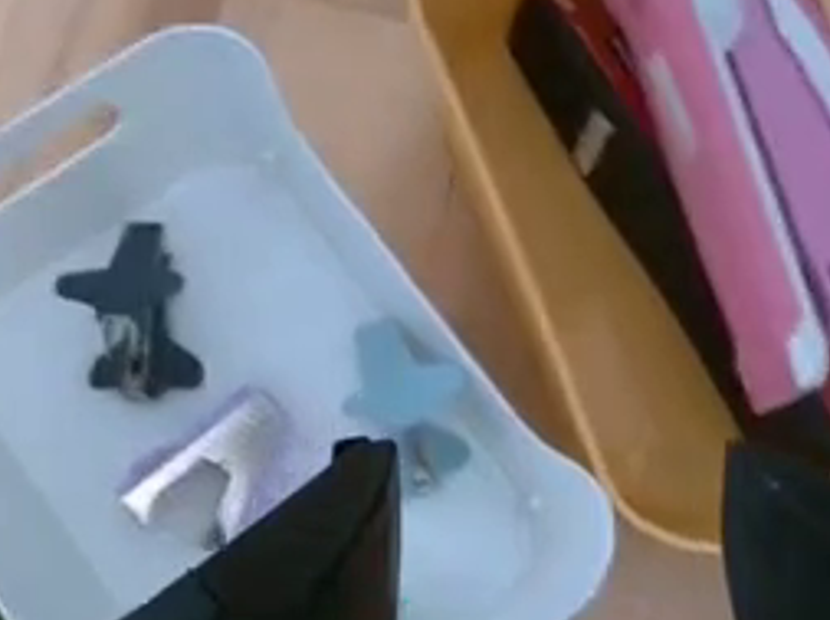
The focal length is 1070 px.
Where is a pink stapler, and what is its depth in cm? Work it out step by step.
Location: (749, 142)
Opposite edges: (670, 164), (822, 109)
Span in pixels = sqrt((822 - 670)**2 + (164 - 109)**2) = 162 px
Physical span ~ 4.9 cm
Depth = focal length * physical span / span in pixels = 1070 * 4.9 / 162 = 32.4 cm
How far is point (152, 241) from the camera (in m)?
0.337
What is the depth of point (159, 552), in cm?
33.4
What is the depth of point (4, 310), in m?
0.341
